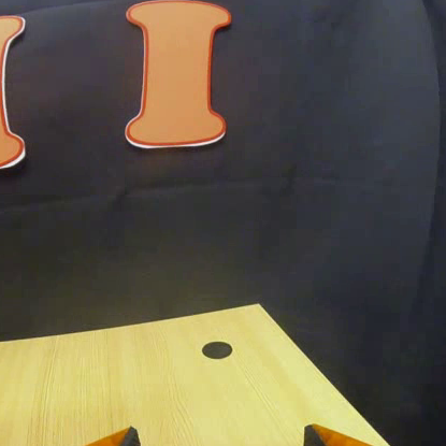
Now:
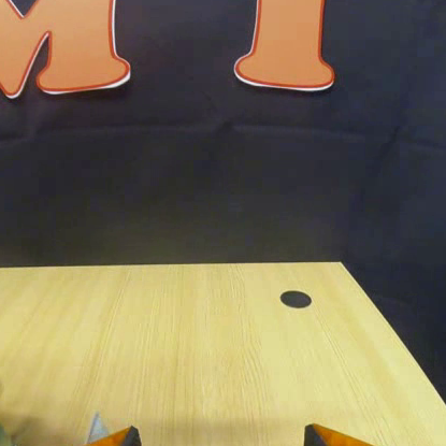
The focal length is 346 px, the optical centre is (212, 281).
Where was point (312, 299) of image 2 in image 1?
[232, 347]
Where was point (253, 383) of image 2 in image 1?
[185, 437]
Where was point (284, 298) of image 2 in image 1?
[205, 350]
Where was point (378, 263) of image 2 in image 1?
[293, 302]
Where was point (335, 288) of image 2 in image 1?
[254, 333]
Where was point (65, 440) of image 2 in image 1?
out of view
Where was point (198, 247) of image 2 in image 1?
[116, 309]
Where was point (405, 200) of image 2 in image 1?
[311, 235]
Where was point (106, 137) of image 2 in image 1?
[12, 214]
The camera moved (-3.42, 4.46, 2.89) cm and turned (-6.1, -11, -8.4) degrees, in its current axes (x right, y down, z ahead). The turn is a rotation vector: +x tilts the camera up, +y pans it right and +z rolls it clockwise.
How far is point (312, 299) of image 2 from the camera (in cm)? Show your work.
Match in image 1: (232, 347)
Lens distortion: too large to triangulate
Depth ~ 57.7 cm
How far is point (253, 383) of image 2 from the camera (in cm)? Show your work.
Match in image 1: (185, 437)
Lens distortion: too large to triangulate
Depth ~ 41.2 cm
